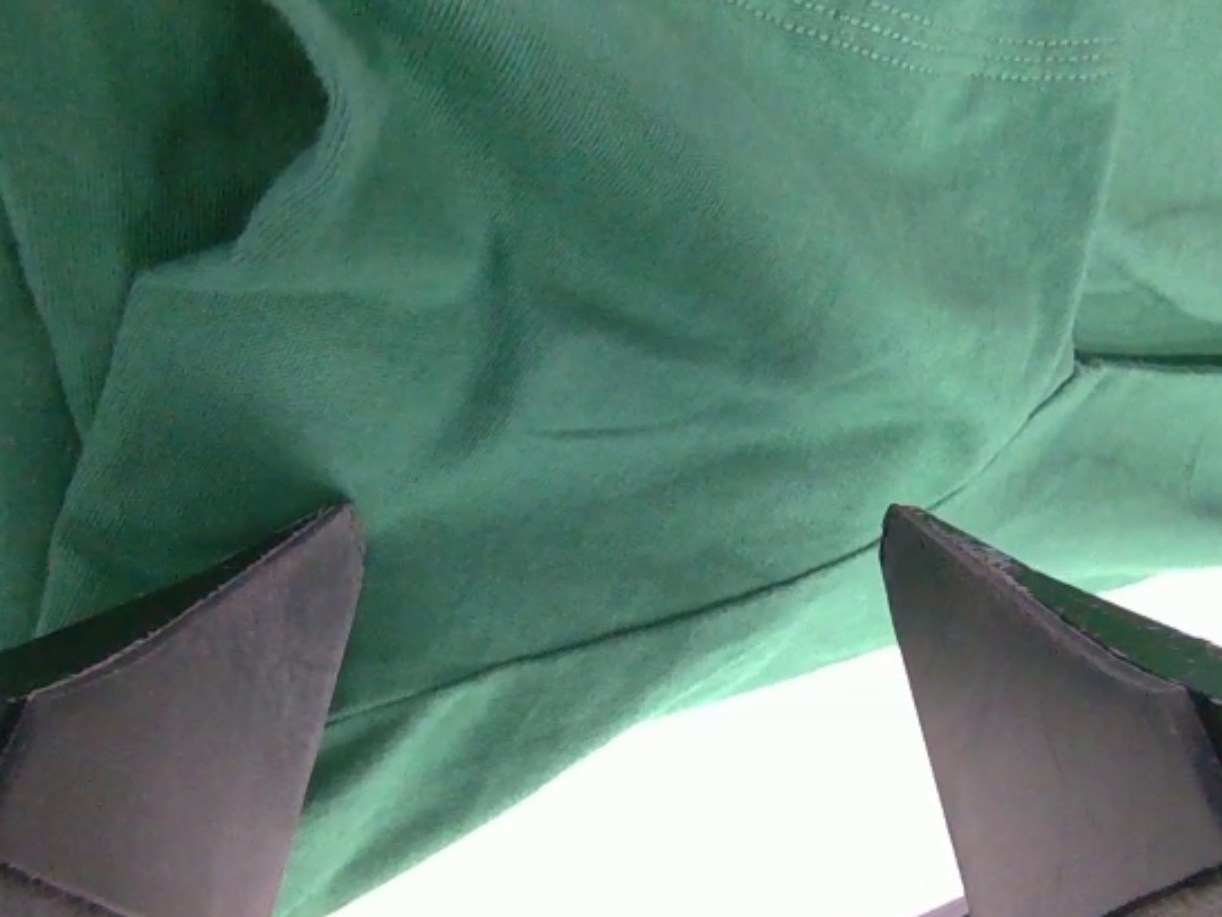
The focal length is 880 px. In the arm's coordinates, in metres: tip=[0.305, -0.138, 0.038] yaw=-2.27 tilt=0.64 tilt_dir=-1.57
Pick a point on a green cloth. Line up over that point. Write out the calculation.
Green cloth: pixel (625, 230)
Going straight down, the gripper lands at: (581, 488)
Error right in the image: about 0.006 m
Error up in the image: about 0.049 m
Image right, in the arm's axes = (cos(yaw), sin(yaw)) = (cos(-2.27), sin(-2.27)) = (-0.644, -0.765)
Image up, in the arm's axes = (-sin(yaw), cos(yaw)) = (0.765, -0.644)
Move = error right * image right + error up * image up = 0.006 * (-0.644, -0.765) + 0.049 * (0.765, -0.644) = (0.034, -0.036) m
Goal = tip + move = (0.305, -0.138) + (0.034, -0.036) = (0.339, -0.174) m
Length of the move = sqrt(0.034^2 + (-0.036)^2) = 0.050 m
Lined up before moving (within 0.02 m)? 0.050 >= 0.02, so no
